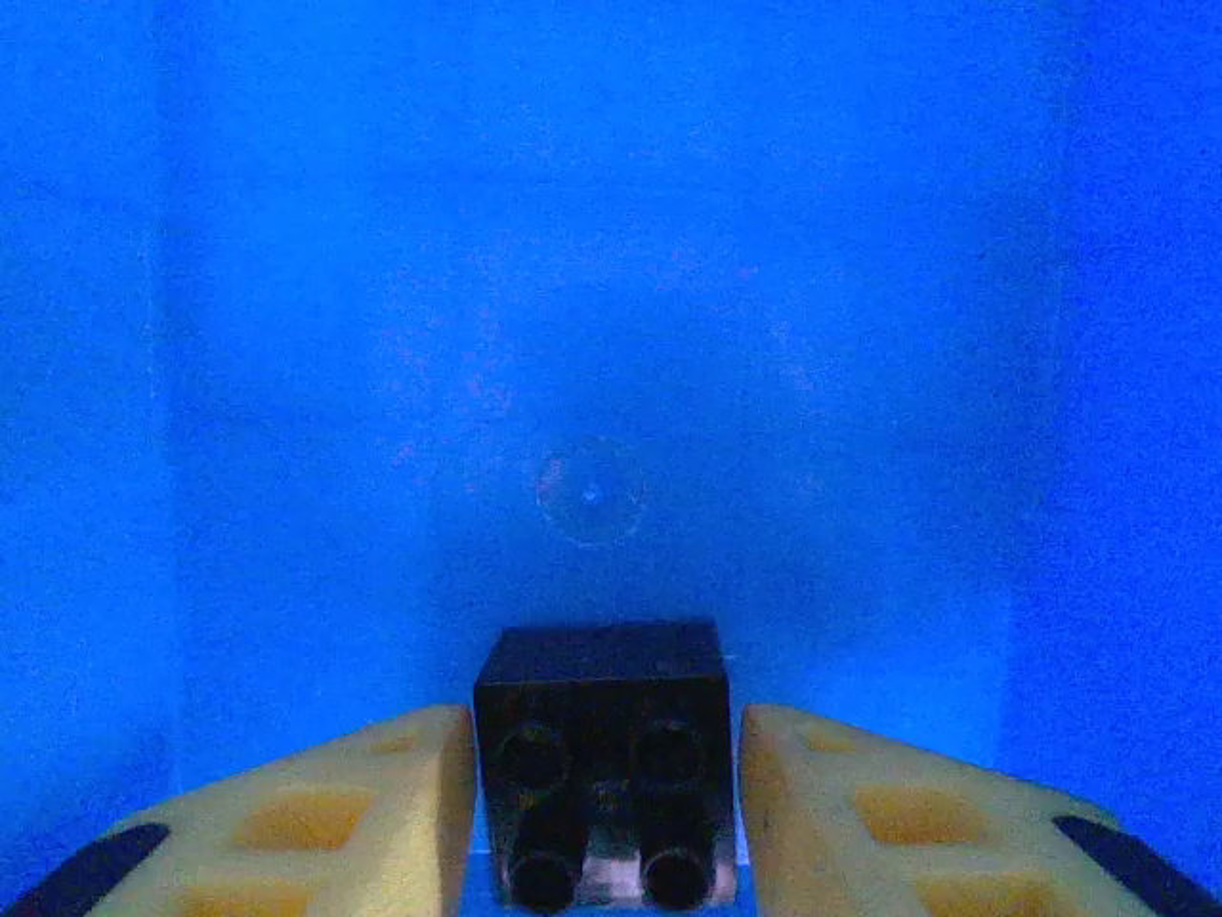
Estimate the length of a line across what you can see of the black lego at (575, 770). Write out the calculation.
True span ~ 3.1 cm
Edge pixels: (481, 775), (732, 764)
Span in pixels = sqrt((732 - 481)**2 + (775 - 764)**2) = 251 px
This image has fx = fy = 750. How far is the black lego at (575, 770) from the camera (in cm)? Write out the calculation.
Depth = focal length * true span / span in pixels = 750 * 3.1 / 251 = 9.3 cm
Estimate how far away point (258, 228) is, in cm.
10.4
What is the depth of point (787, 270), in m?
0.104
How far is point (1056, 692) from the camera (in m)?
0.101
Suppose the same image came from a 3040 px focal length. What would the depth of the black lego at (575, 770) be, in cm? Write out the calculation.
Depth = focal length * true span / span in pixels = 3040 * 3.1 / 251 = 37.5 cm
